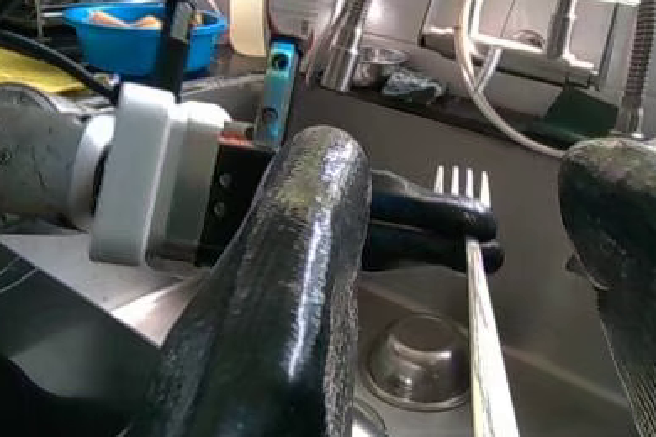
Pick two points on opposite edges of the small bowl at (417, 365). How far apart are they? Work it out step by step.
True size ≈ 9.4 cm
Edge pixels: (417, 315), (417, 409)
Apparent size = 409 - 315 = 94 px
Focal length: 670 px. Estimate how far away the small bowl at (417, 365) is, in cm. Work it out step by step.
Depth = focal length × true size / apparent size = 670 × 9.4 / 94 = 67.0 cm
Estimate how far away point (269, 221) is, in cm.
7.1
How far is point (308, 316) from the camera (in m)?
0.060
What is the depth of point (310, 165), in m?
0.083
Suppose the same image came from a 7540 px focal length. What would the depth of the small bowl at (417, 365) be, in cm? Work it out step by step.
Depth = focal length × true size / apparent size = 7540 × 9.4 / 94 = 754.0 cm
